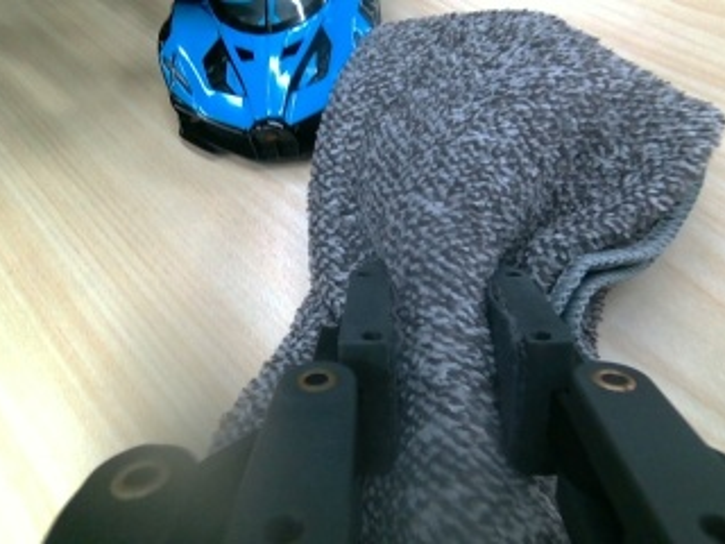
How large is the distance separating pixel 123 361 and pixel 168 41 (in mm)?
91

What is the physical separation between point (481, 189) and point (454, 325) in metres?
0.024

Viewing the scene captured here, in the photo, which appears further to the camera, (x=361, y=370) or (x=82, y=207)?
(x=82, y=207)

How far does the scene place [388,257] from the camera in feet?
0.275

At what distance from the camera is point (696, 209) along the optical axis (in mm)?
131

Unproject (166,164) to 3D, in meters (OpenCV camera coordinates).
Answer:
(-0.062, -0.034, 0.161)

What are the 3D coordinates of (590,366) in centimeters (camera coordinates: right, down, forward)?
(3.1, 1.3, 6.5)

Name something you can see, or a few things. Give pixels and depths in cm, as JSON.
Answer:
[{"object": "cloth", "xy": [501, 146], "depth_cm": 8.5}]

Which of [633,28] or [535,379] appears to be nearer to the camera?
[535,379]

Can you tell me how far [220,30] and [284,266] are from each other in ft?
0.237

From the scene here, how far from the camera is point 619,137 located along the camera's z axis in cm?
9.0

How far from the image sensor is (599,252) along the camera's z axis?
0.089 m

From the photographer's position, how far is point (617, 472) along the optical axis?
5.1 cm

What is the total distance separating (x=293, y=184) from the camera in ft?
0.497

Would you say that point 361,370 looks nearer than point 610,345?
Yes

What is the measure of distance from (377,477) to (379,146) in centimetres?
5.7

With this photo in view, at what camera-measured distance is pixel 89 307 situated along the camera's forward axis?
0.141 meters

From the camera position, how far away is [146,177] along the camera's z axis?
16.0 centimetres
